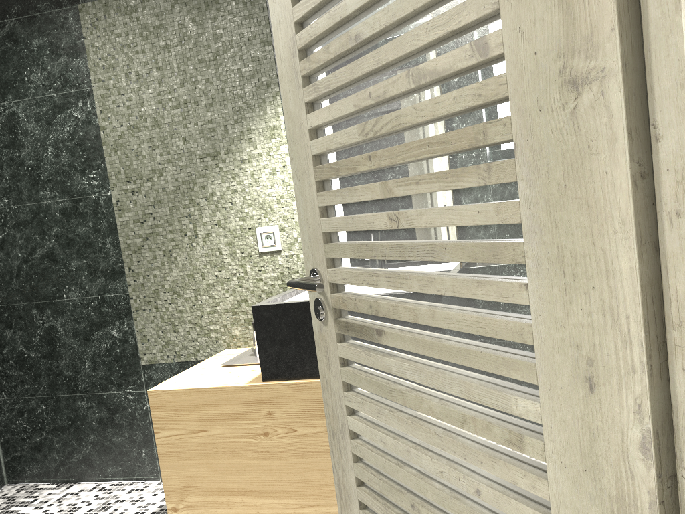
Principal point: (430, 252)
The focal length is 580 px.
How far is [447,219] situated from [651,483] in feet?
1.76

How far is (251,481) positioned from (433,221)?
1858 millimetres

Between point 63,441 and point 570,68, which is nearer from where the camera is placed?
point 570,68

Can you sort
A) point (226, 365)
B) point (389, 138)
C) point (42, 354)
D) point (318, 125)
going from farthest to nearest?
point (42, 354)
point (226, 365)
point (318, 125)
point (389, 138)

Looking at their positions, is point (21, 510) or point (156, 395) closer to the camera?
point (156, 395)

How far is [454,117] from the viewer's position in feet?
3.41

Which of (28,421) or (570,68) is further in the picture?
(28,421)

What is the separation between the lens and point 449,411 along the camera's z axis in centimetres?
116

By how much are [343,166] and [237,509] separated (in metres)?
1.82

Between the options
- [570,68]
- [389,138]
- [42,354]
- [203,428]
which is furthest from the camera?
[42,354]

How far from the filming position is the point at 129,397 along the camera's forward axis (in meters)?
3.28

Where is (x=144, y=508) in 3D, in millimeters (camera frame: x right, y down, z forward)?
(-1465, 1311, 2990)

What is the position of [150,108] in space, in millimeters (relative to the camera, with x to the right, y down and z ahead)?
(-1457, -754, 3050)

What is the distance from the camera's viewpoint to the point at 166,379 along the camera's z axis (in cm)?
322

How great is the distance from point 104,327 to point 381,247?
2.65 meters

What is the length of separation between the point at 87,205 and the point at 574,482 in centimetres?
315

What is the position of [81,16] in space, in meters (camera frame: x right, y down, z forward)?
(-1.82, -1.24, 3.06)

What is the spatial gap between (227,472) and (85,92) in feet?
6.99

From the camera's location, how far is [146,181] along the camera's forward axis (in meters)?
3.10

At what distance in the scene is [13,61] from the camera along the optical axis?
317 cm

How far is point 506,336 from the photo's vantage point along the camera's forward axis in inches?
38.8

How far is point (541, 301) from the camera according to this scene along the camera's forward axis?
0.91m

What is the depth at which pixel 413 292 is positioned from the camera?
4.05 feet
